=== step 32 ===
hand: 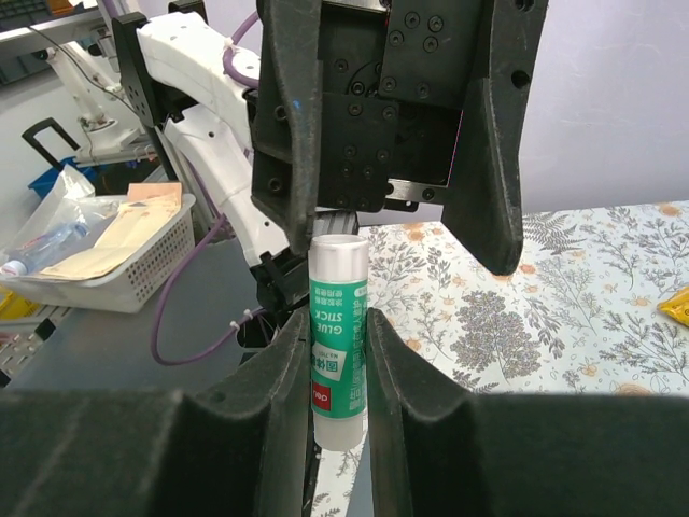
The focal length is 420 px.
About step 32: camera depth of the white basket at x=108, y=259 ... 67.7 cm.
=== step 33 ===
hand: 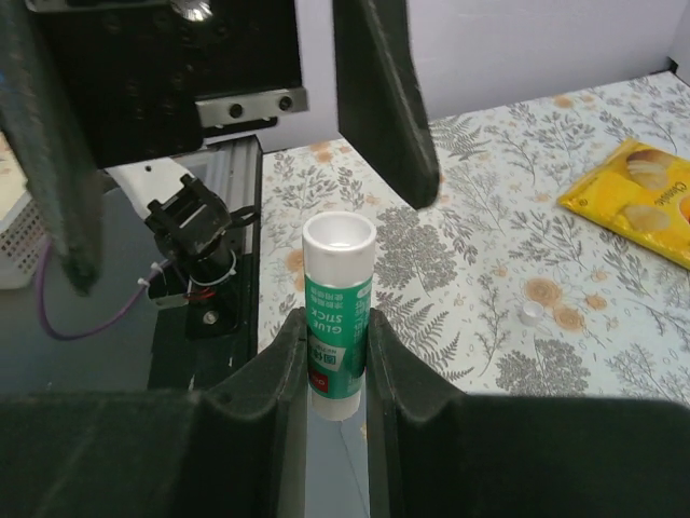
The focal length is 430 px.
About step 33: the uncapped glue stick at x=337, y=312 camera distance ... 11.7 cm.
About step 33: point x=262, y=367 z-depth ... 9.1 cm.
